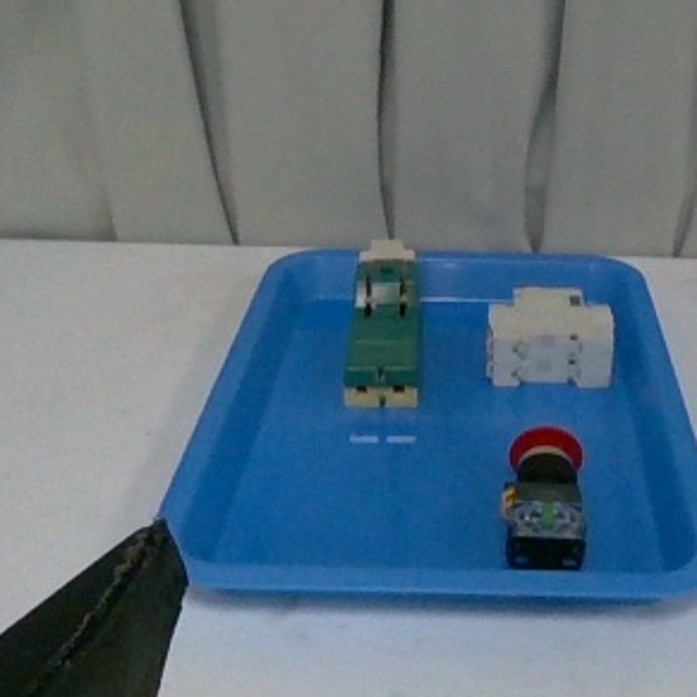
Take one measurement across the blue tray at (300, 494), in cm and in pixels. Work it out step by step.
Real span ~ 26.1 cm
Edges: (199, 418), (690, 430)
Span in the image = sqrt((690 - 199)**2 + (430 - 418)**2) = 491 px
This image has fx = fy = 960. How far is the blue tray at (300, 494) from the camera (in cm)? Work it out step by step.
Distance = focal length * real span / span in the image = 960 * 26.1 / 491 = 51.0 cm
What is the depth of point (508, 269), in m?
0.67
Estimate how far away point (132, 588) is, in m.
0.09
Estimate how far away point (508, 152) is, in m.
0.69
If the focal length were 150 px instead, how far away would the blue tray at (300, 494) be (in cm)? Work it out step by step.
Distance = focal length * real span / span in the image = 150 * 26.1 / 491 = 8.0 cm
